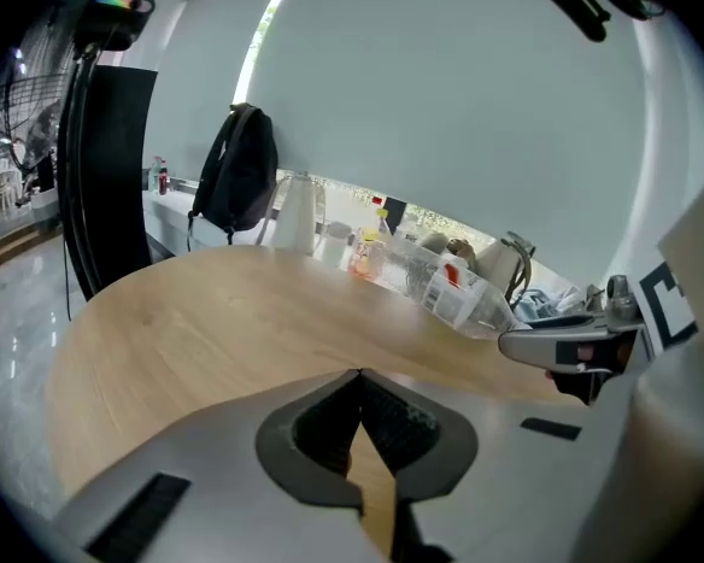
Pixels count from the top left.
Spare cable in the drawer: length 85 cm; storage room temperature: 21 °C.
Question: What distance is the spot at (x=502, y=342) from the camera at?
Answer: 142 mm

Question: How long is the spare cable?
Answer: The spare cable is 85 cm long.

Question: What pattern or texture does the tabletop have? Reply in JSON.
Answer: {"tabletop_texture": "wood grain"}

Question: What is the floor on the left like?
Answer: The floor on the left is grey, smooth and shiny.

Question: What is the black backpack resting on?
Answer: A white ledge by the wall

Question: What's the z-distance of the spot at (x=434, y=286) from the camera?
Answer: 192 mm

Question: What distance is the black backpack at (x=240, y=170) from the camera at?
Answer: 523 mm

